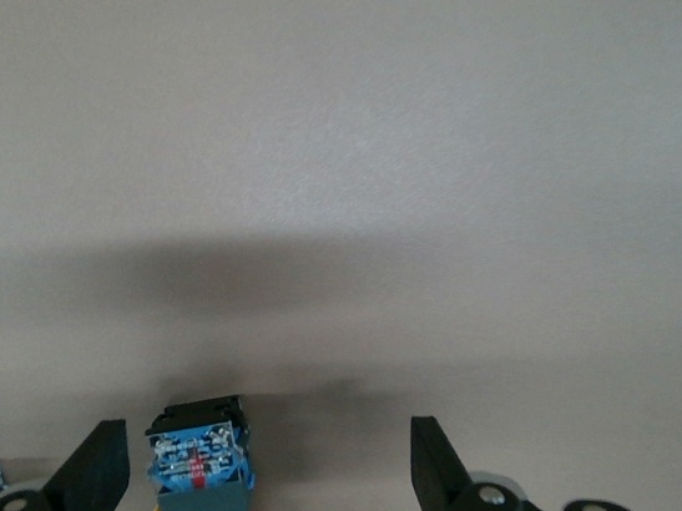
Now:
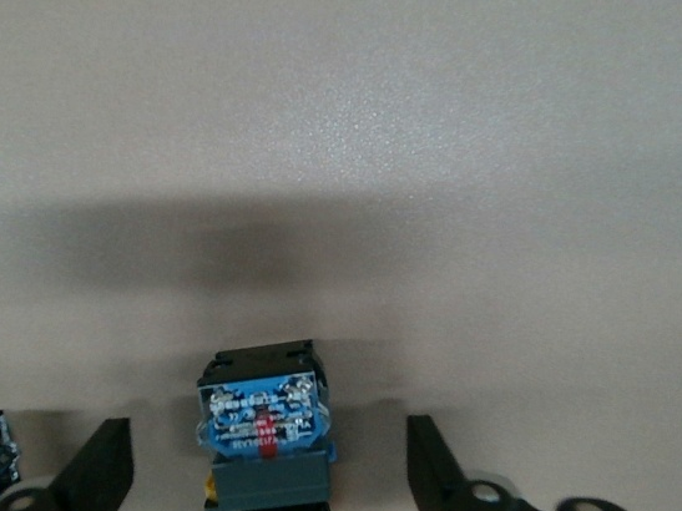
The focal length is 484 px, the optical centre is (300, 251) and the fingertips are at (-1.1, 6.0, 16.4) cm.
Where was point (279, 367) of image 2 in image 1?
[207, 418]
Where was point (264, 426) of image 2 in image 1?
[194, 463]
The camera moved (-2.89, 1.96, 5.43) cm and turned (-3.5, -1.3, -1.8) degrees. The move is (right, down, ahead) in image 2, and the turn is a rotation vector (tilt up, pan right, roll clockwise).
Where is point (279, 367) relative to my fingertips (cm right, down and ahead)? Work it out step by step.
Match in image 1: (207, 418)
Lens distortion: small
With the camera's turn undone = (207, 418) rotated by (3.5, 1.3, 1.8) degrees = (215, 382)
Disparity in x = 215 - 279 = -64 px
Pixels from centre = 215 - 300 = -85 px
Depth = (focal length · move right - pixels from centre · move ahead) / disparity = (484 · (-2.89) - (-85) · 5.43) / (-64) = (-1398.76 - (-461.55)) / (-64) = -937.21 / (-64) = 14.6 cm
Right of the camera = (x - centre x) · depth / focal length = (279 - 300) · 14.6 / 484 = -0.6 cm
Down from the camera = (y - centre y) · depth / focal length = (367 - 251) · 14.6 / 484 = 3.5 cm
Offset = (right, down, depth) - fingertips = (-0.6, 3.5, 14.6) - (-1.1, 6.0, 16.4) = (0.5, -2.5, -1.8) cm
Between the fingers? no
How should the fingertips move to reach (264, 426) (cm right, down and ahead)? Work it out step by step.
Match in image 1: (194, 463)
Lens distortion: small
With the camera's turn undone = (194, 463) rotated by (3.5, 1.3, 1.8) degrees = (202, 425)
Disparity in x = 202 - 264 = -62 px
Pixels from centre = 202 - 300 = -98 px
Depth = (focal length · move right - pixels from centre · move ahead) / disparity = (484 · (-2.89) - (-98) · 5.43) / (-62) = (-1398.76 - (-532.14)) / (-62) = -866.62 / (-62) = 14.0 cm
Right of the camera = (x - centre x) · depth / focal length = (264 - 300) · 14.0 / 484 = -1.0 cm
Down from the camera = (y - centre y) · depth / focal length = (426 - 251) · 14.0 / 484 = 5.1 cm
Offset = (right, down, depth) - fingertips = (-1.0, 5.1, 14.0) - (-1.1, 6.0, 16.4) = (0.1, -0.9, -2.4) cm
Between the fingers? maybe
